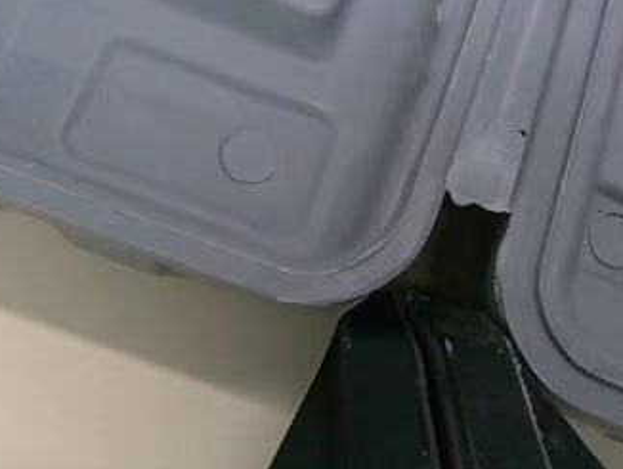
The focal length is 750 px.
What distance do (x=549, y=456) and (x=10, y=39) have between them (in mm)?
84

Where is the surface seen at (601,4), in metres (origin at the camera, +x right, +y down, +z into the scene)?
(0.037, -0.029, 0.094)

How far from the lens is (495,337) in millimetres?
84

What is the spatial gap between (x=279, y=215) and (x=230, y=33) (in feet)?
0.089

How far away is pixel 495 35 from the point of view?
0.301 ft

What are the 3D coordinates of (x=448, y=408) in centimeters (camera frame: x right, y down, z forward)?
(1.3, 1.7, 7.2)

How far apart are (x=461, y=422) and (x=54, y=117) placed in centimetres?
6.5

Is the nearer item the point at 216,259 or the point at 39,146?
the point at 216,259

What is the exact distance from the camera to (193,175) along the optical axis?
10.0cm

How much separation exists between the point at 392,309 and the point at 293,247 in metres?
0.016

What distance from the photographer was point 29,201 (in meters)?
0.079

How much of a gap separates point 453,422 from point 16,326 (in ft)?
0.192

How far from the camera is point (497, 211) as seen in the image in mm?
85

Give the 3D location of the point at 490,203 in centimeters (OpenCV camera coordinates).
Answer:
(2.0, -0.3, 8.4)

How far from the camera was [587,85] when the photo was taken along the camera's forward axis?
0.090m

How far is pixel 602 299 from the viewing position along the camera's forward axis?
83 millimetres

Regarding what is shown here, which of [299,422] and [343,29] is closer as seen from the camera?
[299,422]

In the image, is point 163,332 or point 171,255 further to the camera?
point 163,332

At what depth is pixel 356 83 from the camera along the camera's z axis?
0.344ft

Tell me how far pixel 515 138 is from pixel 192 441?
0.179ft

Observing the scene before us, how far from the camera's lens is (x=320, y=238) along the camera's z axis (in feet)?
0.318
